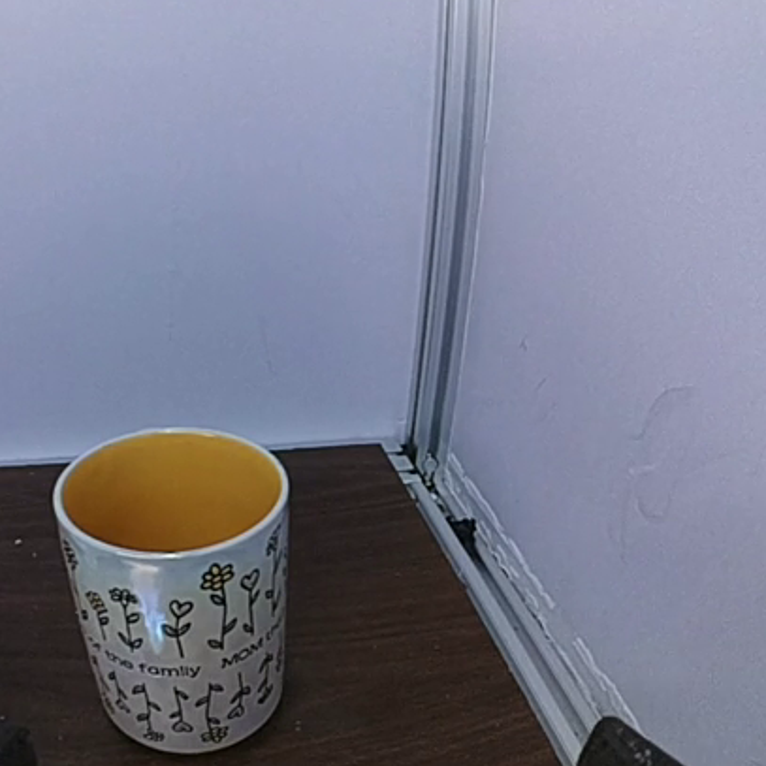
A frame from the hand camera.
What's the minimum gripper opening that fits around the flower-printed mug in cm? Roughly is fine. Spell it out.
eight centimetres
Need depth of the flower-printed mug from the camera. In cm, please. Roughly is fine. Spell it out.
twenty centimetres
